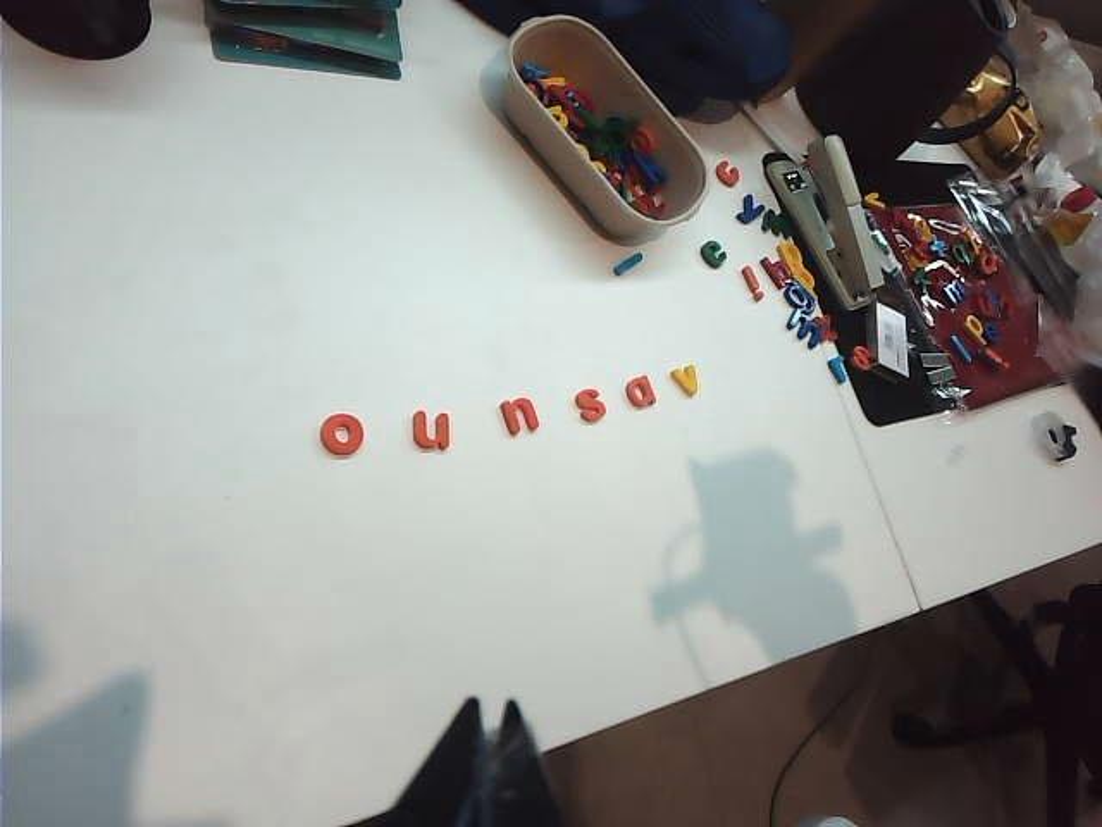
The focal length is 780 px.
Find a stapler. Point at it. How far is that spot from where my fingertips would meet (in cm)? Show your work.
Where the fingertips would meet: pixel (489, 729), depth ≈ 9.5 cm
Stapler: pixel (823, 207), depth ≈ 75.3 cm
Forward = object depth − fingertip depth = 75.3 − 9.5 = 65.8 cm
Right of the fingertips ≈ 25.7 cm
Down from the fingertips ≈ -23.8 cm
Distance = √(forward² + right² + down²) = √(65.8² + 25.7² + (-23.8)²) = 74.5 cm
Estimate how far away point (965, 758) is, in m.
1.52
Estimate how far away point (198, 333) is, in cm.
44.9
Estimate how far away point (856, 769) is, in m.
1.39
